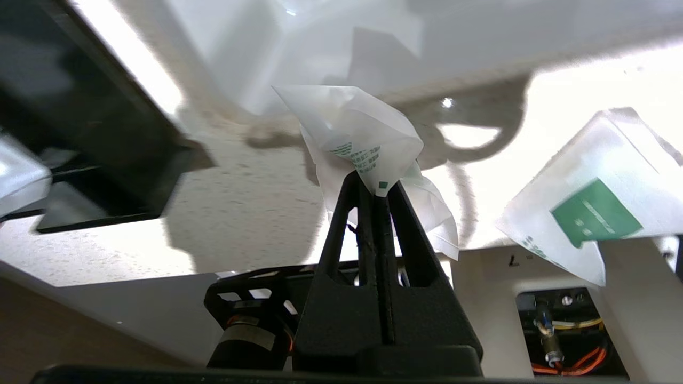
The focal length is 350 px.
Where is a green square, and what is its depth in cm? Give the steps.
Location: (591, 215)
Edges: (576, 192), (609, 239)
Apparent size = sqrt((609 - 576)**2 + (239 - 192)**2) = 57 px
Actual size ~ 2.5 cm
Depth = focal length * actual size / apparent size = 350 * 2.5 / 57 = 15.4 cm
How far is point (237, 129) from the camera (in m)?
0.198
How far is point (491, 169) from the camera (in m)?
0.186
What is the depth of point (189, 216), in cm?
25.4
